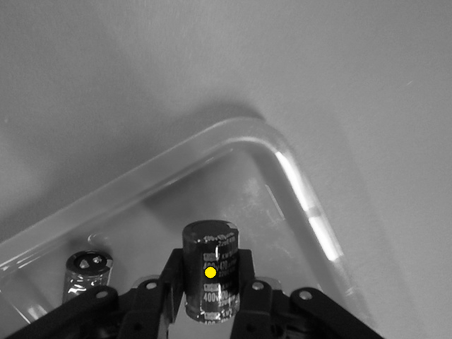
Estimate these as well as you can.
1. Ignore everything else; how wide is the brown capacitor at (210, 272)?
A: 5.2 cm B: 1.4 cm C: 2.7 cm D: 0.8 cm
C
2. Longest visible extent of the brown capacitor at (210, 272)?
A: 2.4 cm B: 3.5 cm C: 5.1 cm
C
